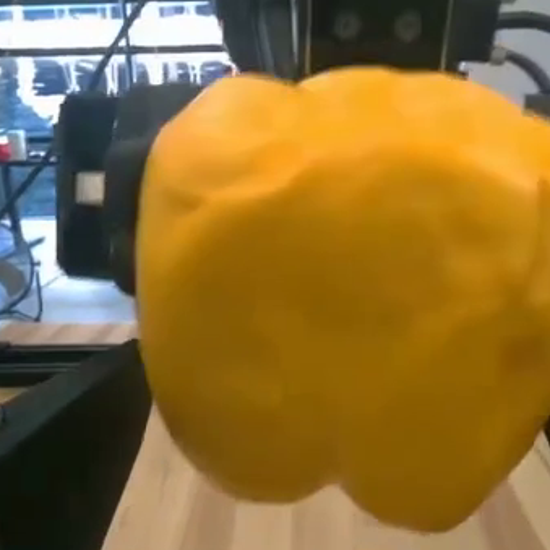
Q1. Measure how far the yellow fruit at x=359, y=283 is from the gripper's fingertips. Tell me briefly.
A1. Around 4.2 cm, I'd say.

